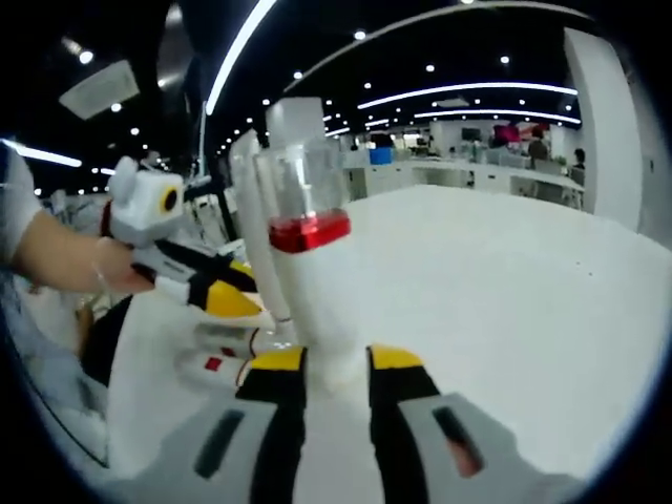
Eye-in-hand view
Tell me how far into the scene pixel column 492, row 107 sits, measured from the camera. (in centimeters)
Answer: The camera is 351.6 centimeters from pixel column 492, row 107.
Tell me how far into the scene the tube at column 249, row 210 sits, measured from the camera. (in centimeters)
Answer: The camera is 13.7 centimeters from the tube at column 249, row 210.
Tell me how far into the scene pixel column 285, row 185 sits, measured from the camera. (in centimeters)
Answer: The camera is 9.4 centimeters from pixel column 285, row 185.
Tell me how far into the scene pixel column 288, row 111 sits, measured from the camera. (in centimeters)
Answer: The camera is 374.3 centimeters from pixel column 288, row 111.
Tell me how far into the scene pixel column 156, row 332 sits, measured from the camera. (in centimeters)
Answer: The camera is 21.8 centimeters from pixel column 156, row 332.
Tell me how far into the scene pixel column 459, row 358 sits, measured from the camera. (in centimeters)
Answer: The camera is 14.8 centimeters from pixel column 459, row 358.
